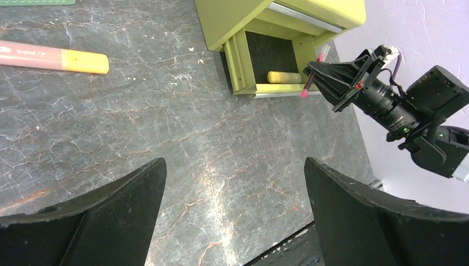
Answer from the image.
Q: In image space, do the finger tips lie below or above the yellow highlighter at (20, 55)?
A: Below.
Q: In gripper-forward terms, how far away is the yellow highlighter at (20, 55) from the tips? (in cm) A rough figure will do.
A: 13 centimetres.
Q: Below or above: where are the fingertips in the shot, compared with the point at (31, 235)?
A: Above.
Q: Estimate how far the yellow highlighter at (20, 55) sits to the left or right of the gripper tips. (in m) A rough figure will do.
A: 0.21 metres left.
